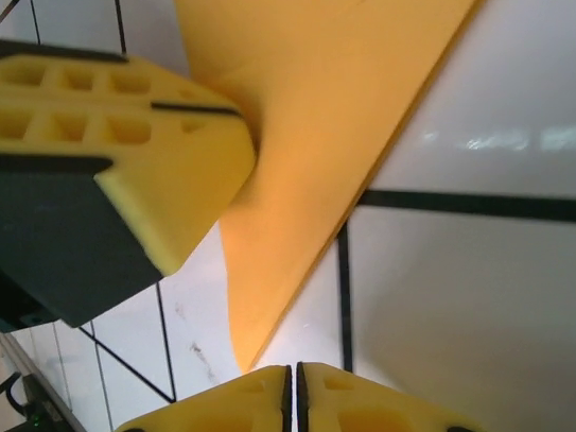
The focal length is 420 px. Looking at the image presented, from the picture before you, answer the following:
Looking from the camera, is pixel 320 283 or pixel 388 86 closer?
pixel 388 86

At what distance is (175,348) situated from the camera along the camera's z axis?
0.174 meters

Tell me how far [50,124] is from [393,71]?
7.1 cm

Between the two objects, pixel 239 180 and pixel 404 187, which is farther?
pixel 239 180

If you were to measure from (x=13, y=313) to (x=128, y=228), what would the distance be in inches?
2.10

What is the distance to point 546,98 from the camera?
6.3 centimetres

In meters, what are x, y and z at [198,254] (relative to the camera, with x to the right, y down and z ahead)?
(-0.031, 0.013, 0.145)

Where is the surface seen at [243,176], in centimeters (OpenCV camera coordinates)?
(-1.1, -1.0, 10.8)

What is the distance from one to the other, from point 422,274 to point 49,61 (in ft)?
0.334

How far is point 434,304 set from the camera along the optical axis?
0.272 feet

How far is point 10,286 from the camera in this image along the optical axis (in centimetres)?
11.1

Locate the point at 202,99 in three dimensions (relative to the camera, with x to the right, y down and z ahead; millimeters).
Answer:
(-21, -29, 105)

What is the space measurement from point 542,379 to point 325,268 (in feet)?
0.163

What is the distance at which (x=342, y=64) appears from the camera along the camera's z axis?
88 millimetres

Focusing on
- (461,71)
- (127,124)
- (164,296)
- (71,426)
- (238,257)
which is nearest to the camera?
(461,71)

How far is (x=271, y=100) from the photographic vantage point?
0.104m

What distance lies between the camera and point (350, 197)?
0.092 metres

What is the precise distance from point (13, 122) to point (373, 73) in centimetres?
7.6

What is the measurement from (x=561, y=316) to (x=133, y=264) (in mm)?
87

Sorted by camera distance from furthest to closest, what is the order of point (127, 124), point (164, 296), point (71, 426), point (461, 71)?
point (71, 426) → point (164, 296) → point (127, 124) → point (461, 71)

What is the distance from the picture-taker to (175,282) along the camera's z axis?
0.532 feet

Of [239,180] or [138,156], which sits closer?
[138,156]

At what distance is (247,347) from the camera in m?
0.131
